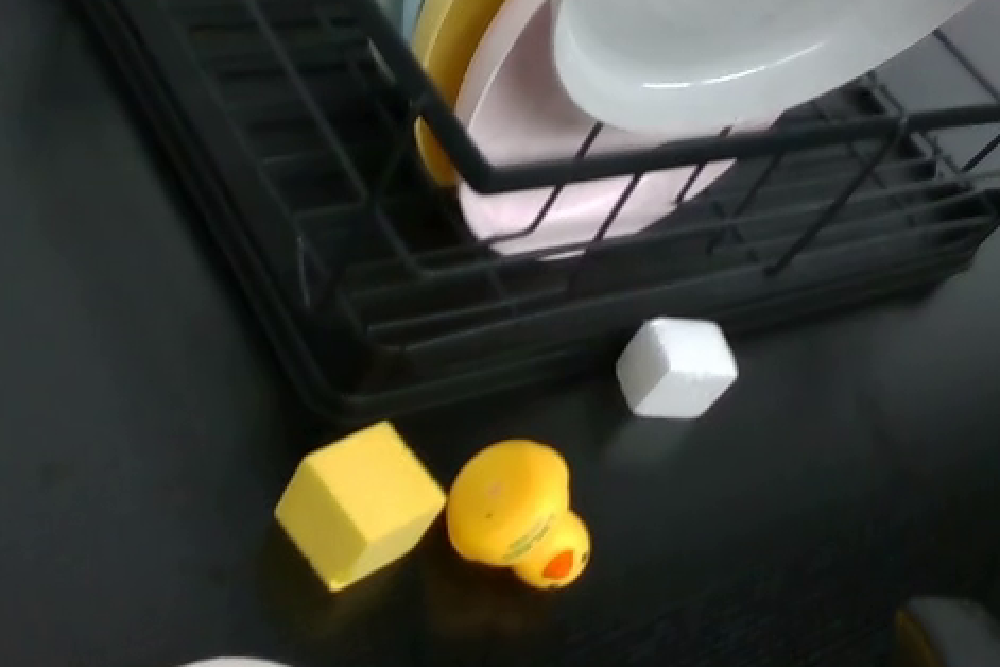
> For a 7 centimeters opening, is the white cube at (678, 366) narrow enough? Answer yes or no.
Yes
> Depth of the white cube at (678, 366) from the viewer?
Roughly 51.9 centimeters
